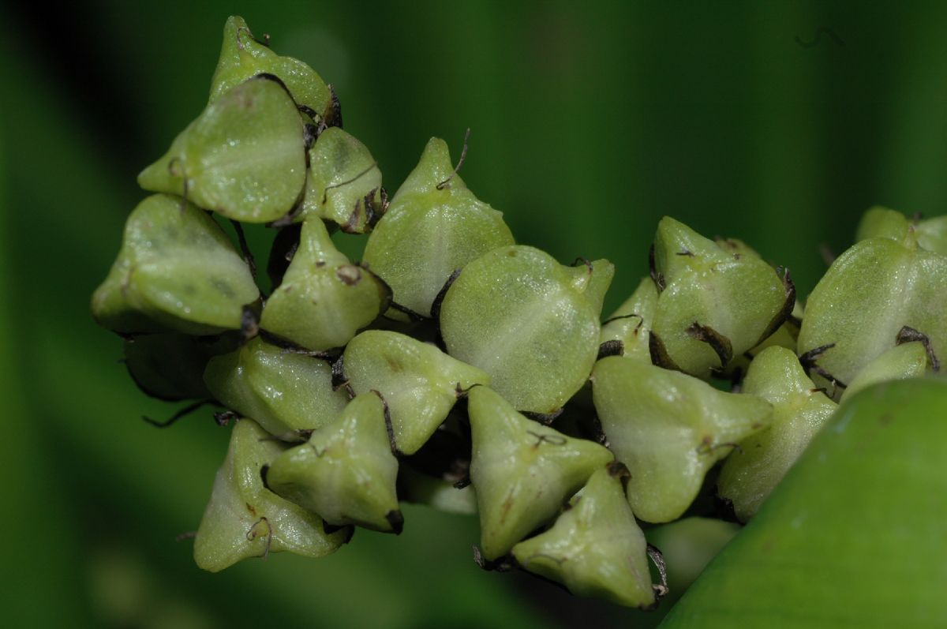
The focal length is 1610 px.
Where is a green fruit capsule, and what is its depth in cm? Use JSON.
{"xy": [431, 232], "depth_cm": 11.2}
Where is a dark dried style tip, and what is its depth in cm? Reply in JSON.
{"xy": [459, 163], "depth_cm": 11.6}
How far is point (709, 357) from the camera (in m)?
0.114
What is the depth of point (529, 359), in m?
0.110
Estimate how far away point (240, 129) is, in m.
0.108
